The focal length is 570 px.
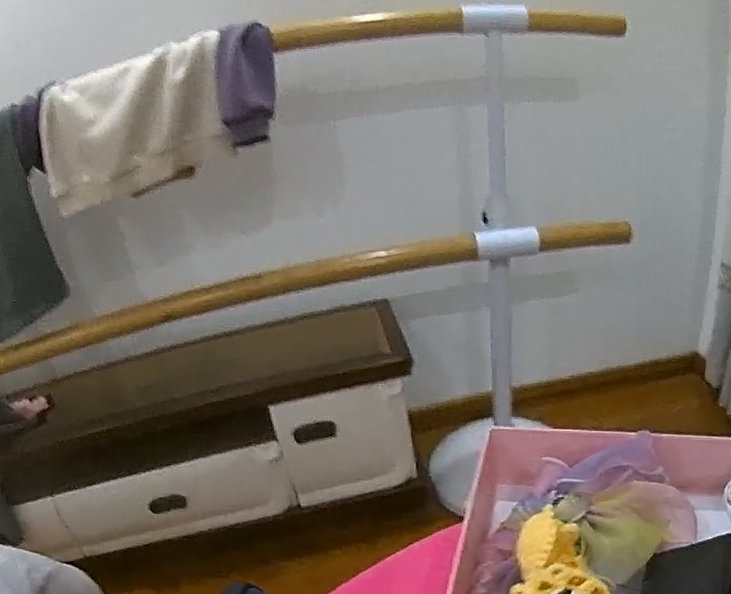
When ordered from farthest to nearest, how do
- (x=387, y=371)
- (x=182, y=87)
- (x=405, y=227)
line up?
(x=405, y=227) → (x=387, y=371) → (x=182, y=87)

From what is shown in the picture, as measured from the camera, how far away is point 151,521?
1.208 meters

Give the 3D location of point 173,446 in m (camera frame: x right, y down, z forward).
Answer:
(-0.433, 0.305, 1.214)

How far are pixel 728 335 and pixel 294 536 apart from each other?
4.559 feet

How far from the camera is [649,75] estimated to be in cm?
131.5

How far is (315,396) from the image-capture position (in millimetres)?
1170

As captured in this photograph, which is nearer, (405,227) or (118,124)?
(118,124)

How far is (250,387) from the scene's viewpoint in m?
1.231

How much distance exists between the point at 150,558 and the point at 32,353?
2.143 feet

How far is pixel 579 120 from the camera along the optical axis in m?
1.364

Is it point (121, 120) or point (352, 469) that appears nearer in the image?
point (121, 120)

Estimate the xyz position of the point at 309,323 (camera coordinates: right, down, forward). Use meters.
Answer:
(-0.141, 0.062, 1.461)

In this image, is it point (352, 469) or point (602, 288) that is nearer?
point (352, 469)

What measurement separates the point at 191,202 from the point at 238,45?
526mm

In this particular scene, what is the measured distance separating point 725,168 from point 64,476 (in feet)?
6.212

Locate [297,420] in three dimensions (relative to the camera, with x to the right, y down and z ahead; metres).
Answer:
(-0.142, 0.243, 1.168)

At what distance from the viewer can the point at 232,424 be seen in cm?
122.9

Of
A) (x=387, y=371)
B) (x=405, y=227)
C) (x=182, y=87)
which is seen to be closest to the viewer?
(x=182, y=87)

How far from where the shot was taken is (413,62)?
127.9cm

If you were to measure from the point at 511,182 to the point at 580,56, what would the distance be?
1.218ft

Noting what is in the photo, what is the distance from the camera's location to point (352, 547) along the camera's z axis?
52.57 inches

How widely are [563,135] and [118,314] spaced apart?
110.3 centimetres

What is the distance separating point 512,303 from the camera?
5.150ft
